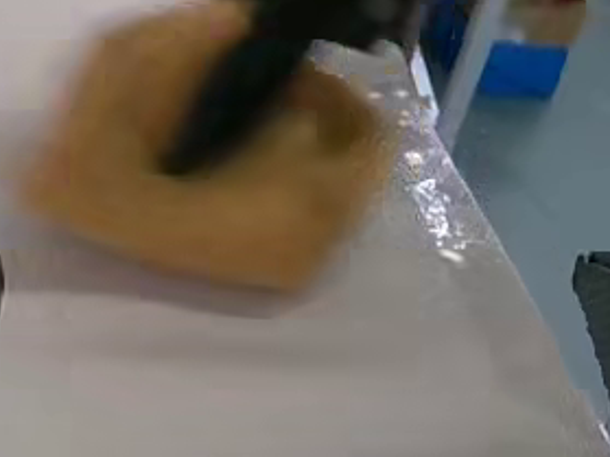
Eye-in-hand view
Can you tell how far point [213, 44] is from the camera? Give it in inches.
9.1
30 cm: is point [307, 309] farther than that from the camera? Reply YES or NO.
NO
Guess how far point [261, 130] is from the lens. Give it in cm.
23.3
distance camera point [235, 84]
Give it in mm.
228
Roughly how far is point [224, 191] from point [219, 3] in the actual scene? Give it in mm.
55
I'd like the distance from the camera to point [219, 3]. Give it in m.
0.236
